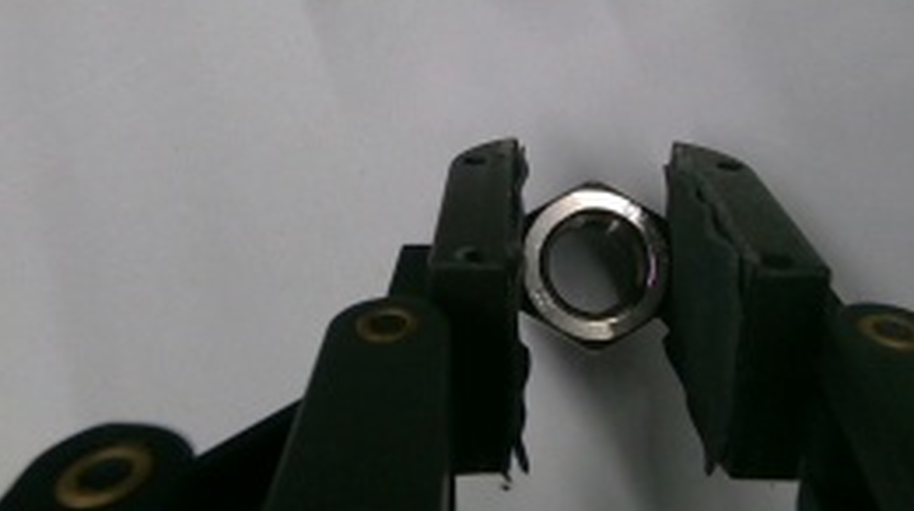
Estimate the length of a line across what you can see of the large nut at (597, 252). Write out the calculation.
True span ≈ 1.8 cm
Edges: (597, 187), (597, 344)
Apparent span = 344 − 187 = 157 px
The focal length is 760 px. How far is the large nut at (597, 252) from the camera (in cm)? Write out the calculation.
Depth = focal length × true span / apparent span = 760 × 1.8 / 157 = 8.7 cm
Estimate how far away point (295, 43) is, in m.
0.135
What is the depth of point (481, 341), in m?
0.071
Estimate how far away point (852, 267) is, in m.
0.112
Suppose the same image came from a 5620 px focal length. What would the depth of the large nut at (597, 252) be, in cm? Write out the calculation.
Depth = focal length × true span / apparent span = 5620 × 1.8 / 157 = 64.4 cm
